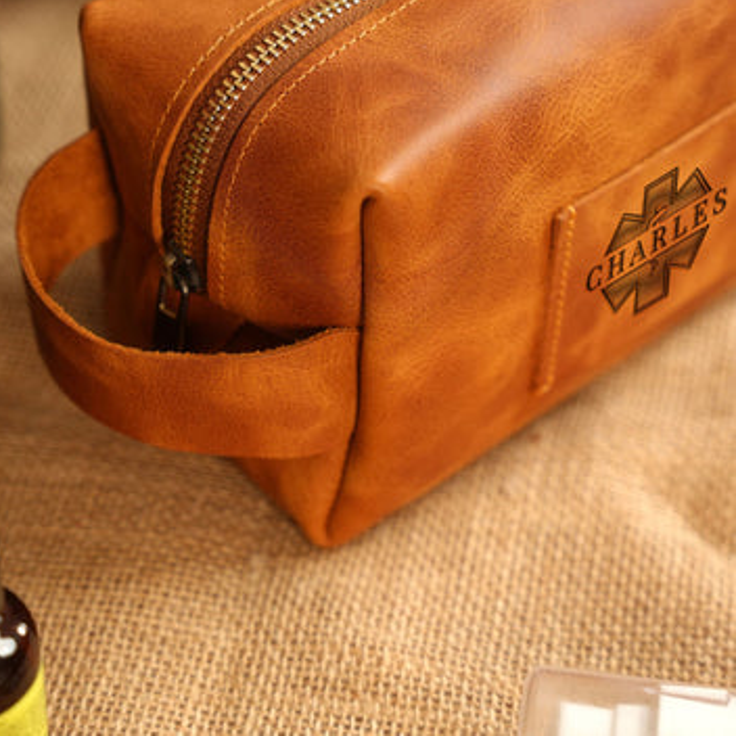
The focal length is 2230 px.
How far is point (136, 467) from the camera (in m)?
0.727
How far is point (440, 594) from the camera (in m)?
0.688
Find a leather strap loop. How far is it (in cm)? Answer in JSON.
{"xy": [172, 383], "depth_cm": 63.2}
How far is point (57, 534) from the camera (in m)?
0.706
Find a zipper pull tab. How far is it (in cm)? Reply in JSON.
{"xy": [174, 300], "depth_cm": 67.2}
